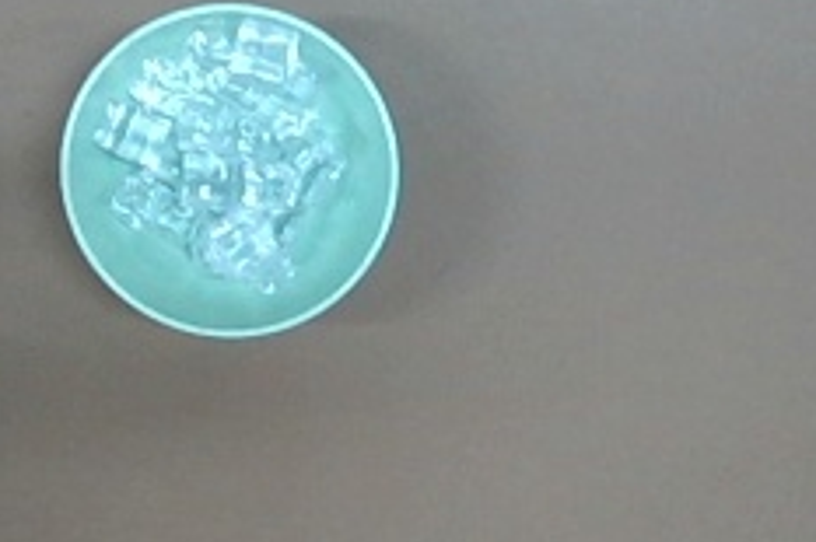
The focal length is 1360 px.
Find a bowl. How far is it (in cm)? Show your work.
Pixel: (103, 232)
Edge pixels: (57, 171), (400, 171)
Apparent size = 400 - 57 = 343 px
True size: about 13.7 cm
Distance = focal length * true size / apparent size = 1360 * 13.7 / 343 = 54.3 cm
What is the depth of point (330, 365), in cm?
60.7
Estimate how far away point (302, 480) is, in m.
0.615
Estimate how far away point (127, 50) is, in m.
0.540
